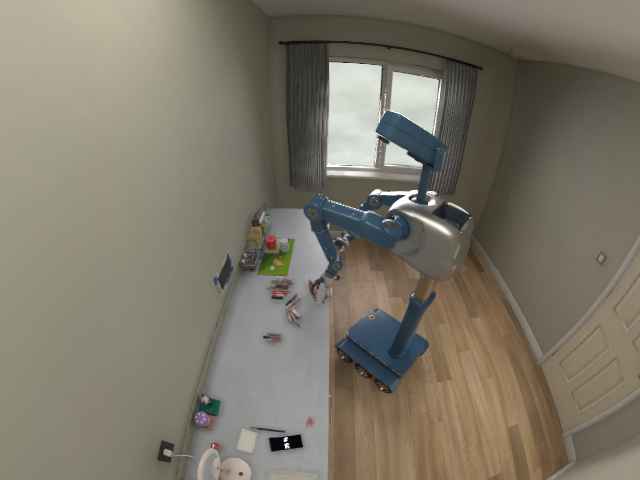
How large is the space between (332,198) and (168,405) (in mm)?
2544

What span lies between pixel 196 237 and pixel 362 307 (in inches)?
67.75

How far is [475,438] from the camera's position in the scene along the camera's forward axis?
113.3cm

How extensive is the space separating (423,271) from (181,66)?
1316 millimetres

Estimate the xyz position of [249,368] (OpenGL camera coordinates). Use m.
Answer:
(-0.338, -0.616, -1.024)

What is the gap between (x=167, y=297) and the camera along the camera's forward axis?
747 millimetres

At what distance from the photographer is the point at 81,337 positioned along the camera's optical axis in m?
0.34

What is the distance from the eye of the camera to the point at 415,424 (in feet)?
4.36

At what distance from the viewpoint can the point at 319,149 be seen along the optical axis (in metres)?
2.38

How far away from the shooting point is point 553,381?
4.048 ft

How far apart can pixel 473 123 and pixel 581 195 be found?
1.43 m

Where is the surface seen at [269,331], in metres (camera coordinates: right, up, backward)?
(-0.266, -0.482, -1.203)

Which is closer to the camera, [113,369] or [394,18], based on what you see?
[113,369]

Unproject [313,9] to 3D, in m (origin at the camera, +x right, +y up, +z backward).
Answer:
(-0.057, 2.006, -1.446)

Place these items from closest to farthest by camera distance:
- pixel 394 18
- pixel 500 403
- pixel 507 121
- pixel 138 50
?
1. pixel 138 50
2. pixel 500 403
3. pixel 394 18
4. pixel 507 121

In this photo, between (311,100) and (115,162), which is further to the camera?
(311,100)

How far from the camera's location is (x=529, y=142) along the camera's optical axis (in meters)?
1.77

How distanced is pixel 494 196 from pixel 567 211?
1.22 metres

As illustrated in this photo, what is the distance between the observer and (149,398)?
1.782 feet

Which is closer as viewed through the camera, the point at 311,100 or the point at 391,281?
the point at 311,100

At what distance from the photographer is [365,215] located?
38.09 inches

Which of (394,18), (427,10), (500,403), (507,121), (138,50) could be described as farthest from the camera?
(507,121)

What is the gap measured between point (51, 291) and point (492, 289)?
3.37m
